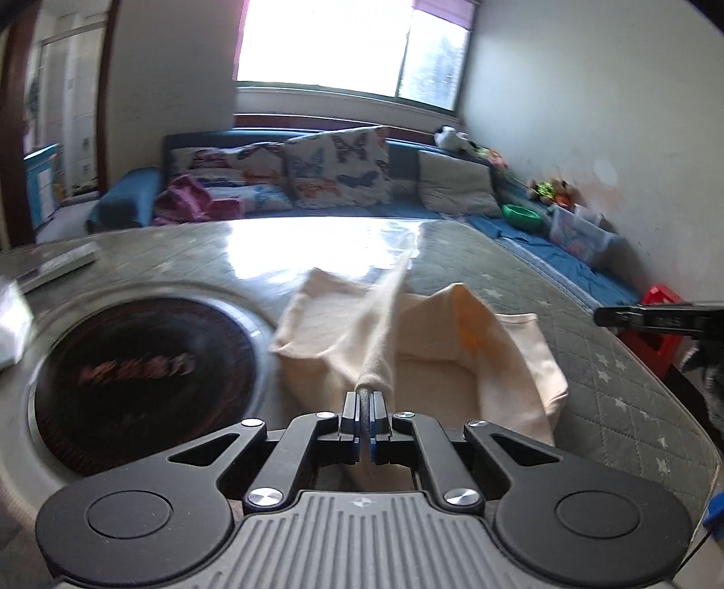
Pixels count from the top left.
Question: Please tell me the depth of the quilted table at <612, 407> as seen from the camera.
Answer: It's roughly 28.6 centimeters from the lens.

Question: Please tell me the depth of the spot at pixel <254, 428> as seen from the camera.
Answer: It's roughly 9.1 centimeters from the lens.

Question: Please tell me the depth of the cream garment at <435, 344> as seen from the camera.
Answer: It's roughly 26.7 centimeters from the lens.

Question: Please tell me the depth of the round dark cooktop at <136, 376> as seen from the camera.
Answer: It's roughly 23.6 centimeters from the lens.

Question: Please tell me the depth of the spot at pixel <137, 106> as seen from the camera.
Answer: It's roughly 126.0 centimeters from the lens.

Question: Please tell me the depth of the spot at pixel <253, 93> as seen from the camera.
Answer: It's roughly 197.3 centimeters from the lens.

